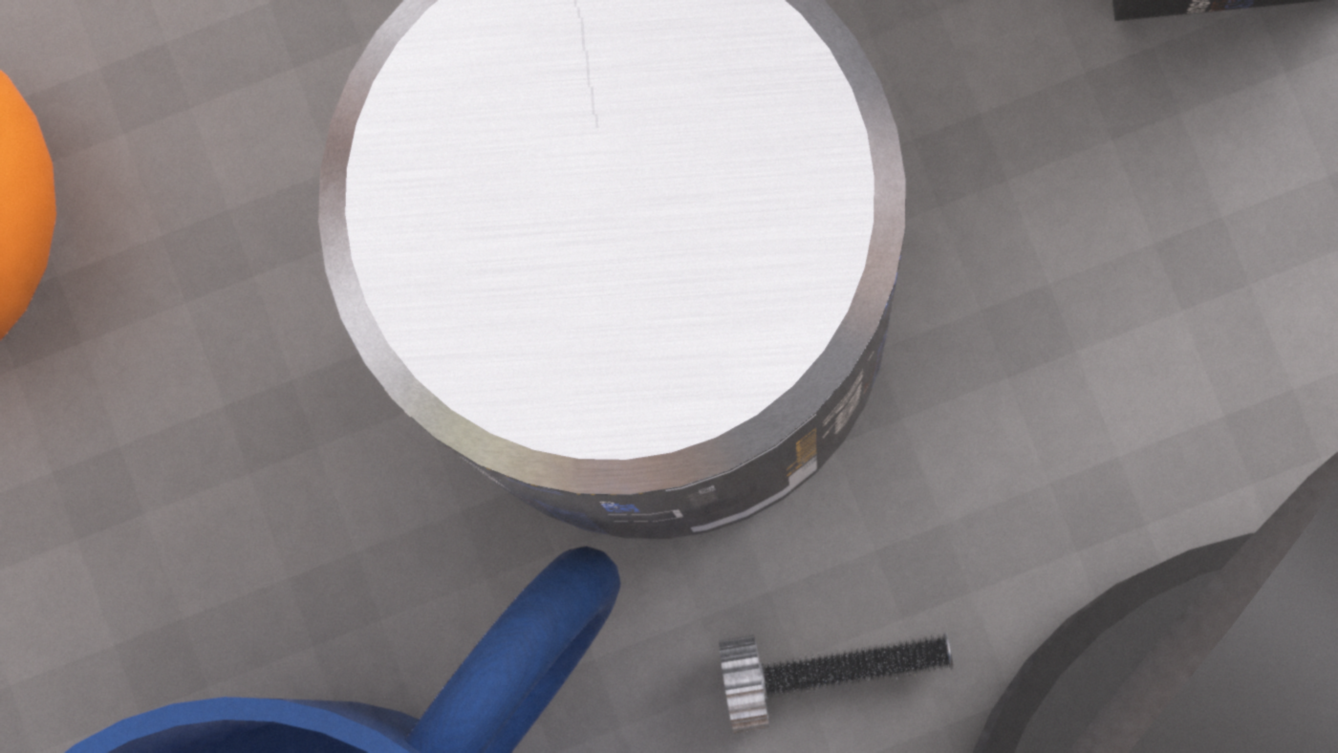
Along the camera's viewing axis, the bolt near column 763, row 681 is twenty inches out.
Measured from the camera, the farther of the point at column 516, row 147 and the point at column 936, row 190 is the point at column 936, row 190.
In the real scene, the can near column 619, row 246 and the bolt near column 763, row 681 are separated by four inches, point to point.
The can near column 619, row 246 appears at a camera distance of sixteen inches.
Comparing the point at column 477, row 532 and the point at column 589, row 249, the smaller distance from the camera belongs to the point at column 589, row 249.
The depth of the point at column 890, row 265 is sixteen inches.
The point at column 117, row 383 appears at a camera distance of twenty inches.
